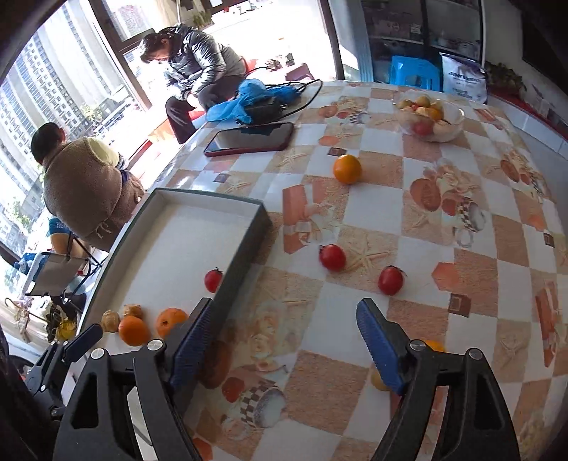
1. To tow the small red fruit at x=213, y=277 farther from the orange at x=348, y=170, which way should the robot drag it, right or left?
left
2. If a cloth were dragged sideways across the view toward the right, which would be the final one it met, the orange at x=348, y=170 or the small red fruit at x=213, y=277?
the orange
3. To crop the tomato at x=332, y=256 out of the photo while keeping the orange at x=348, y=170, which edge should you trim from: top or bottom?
bottom
